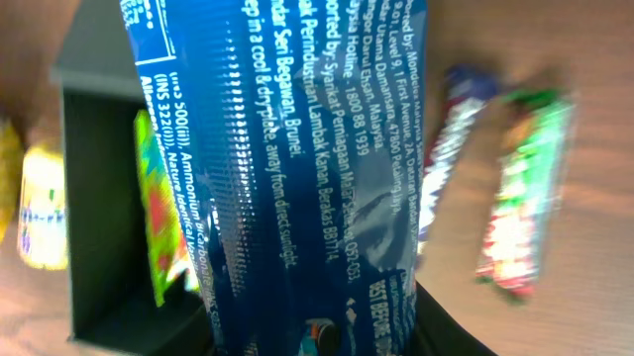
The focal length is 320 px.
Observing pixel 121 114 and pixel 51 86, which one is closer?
pixel 121 114

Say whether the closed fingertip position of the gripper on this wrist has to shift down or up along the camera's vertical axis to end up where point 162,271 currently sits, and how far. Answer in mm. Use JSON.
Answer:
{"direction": "down", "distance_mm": 38}

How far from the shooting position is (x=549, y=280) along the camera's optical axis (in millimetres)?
236

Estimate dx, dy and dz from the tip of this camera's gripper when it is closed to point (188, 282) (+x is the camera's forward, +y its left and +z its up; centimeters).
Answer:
(16.1, 10.0, -5.0)

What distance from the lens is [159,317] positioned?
0.243 m

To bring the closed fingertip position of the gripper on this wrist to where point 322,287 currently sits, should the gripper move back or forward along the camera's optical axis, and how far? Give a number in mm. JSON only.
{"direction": "back", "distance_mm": 39}

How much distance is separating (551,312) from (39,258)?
0.394 m

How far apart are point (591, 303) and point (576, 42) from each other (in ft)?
0.609

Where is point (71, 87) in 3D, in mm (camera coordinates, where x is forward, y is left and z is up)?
(186, 142, 52)

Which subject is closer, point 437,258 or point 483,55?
point 483,55

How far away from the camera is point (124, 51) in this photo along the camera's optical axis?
18.7 cm

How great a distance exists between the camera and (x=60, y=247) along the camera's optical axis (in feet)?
0.802

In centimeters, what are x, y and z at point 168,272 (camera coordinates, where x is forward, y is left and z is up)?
(24.5, 11.1, -7.4)

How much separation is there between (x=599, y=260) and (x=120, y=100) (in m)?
0.358

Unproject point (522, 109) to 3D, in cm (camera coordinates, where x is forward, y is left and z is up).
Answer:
(19.9, -13.0, 4.2)

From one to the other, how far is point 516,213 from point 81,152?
280 mm

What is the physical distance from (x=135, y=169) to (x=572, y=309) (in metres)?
0.347

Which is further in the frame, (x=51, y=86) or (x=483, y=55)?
(x=51, y=86)

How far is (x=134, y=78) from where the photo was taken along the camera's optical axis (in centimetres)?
18.1

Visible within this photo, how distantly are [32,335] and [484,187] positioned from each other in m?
0.475

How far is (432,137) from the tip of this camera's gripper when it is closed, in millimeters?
157

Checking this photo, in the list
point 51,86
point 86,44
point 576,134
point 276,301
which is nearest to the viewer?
point 276,301

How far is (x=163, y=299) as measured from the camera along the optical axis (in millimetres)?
248

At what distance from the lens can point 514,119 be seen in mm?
201

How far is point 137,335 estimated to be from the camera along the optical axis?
0.228m

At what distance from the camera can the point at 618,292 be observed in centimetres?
22.9

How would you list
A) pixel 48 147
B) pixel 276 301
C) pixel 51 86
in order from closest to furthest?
pixel 276 301
pixel 48 147
pixel 51 86
